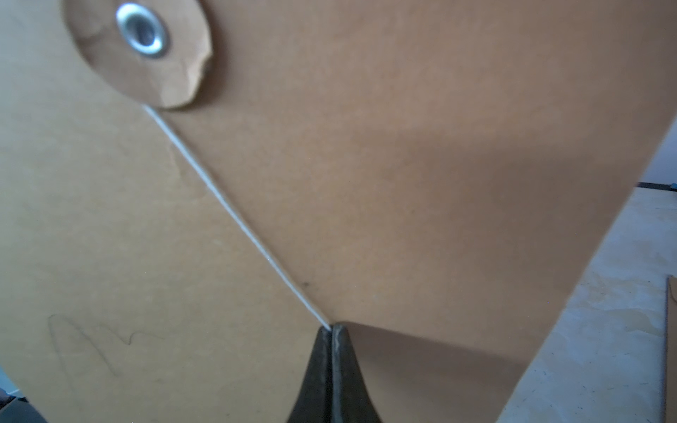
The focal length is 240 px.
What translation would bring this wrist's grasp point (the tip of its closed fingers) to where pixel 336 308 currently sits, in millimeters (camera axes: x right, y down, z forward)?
(2, -14, -5)

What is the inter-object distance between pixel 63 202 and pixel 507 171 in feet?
0.431

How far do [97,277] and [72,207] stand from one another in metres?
0.027

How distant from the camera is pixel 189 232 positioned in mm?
77

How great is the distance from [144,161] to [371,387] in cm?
12.3

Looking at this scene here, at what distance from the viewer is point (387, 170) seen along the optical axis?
68mm

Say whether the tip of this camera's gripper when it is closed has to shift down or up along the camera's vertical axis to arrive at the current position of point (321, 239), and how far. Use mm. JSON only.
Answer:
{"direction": "up", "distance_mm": 40}

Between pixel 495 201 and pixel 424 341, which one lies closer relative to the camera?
pixel 495 201

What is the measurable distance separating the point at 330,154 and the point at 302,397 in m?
0.061

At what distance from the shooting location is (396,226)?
7.6cm

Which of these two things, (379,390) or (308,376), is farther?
(379,390)

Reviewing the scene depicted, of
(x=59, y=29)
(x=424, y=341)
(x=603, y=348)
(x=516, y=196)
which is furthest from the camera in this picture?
(x=603, y=348)

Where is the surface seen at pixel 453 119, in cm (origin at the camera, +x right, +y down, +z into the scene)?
(3.2, -2.1, 6.2)

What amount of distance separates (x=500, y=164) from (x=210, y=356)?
0.129 m

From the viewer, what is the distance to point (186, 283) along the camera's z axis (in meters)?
0.087

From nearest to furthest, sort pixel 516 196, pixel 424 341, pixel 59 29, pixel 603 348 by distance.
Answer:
1. pixel 59 29
2. pixel 516 196
3. pixel 424 341
4. pixel 603 348

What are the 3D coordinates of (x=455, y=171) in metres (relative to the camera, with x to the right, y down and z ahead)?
(0.037, -0.009, 0.069)

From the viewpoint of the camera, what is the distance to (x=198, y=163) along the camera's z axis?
6.5 cm

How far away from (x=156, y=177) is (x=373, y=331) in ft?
0.298

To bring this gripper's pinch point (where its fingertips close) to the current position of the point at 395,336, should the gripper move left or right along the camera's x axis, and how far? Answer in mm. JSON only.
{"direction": "right", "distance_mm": 26}

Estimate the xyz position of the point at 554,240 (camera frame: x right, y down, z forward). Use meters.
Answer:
(0.076, 0.012, 0.080)

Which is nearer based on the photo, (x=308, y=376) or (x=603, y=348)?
(x=308, y=376)

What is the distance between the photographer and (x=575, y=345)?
0.930 feet

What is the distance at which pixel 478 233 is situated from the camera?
0.257 feet

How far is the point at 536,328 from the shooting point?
0.331 feet

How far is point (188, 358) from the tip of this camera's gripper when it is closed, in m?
0.064

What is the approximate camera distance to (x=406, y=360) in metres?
0.103
